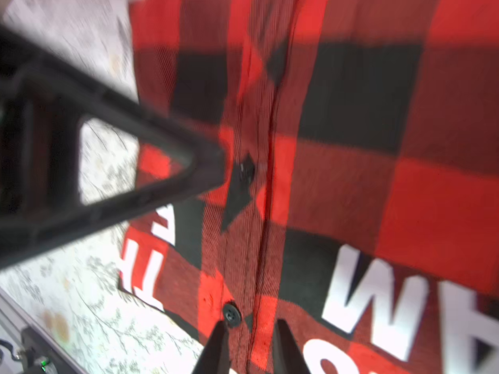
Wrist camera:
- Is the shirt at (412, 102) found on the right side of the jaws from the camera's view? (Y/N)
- Y.
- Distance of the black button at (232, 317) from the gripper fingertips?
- The fingertips are 5.4 centimeters from the black button at (232, 317).
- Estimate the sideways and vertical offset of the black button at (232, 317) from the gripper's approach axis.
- The alignment correction needed for the black button at (232, 317) in the gripper frame is 0.8 centimeters left and 3.8 centimeters down.
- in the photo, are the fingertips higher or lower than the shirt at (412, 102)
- The fingertips are lower in the photo.
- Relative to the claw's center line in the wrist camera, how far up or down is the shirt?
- Nudge it 6.9 centimeters up.
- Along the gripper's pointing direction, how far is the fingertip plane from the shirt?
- Approximately 3.8 centimeters.
